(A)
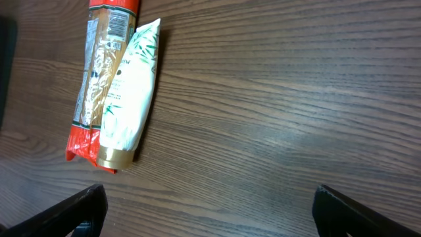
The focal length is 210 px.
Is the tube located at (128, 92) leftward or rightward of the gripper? Left
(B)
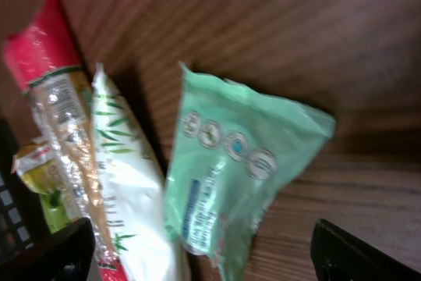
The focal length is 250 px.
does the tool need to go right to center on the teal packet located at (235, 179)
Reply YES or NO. YES
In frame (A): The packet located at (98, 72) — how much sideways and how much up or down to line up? 16.3 cm left and 0.1 cm up
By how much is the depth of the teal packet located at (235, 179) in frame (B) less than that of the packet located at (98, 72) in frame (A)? 18.8 cm
